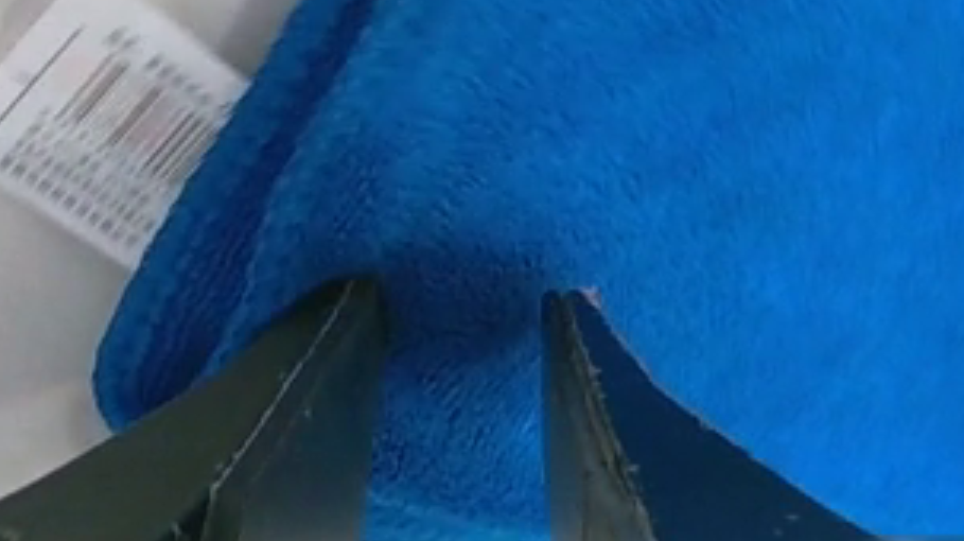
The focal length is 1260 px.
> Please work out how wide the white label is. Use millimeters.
24 millimeters
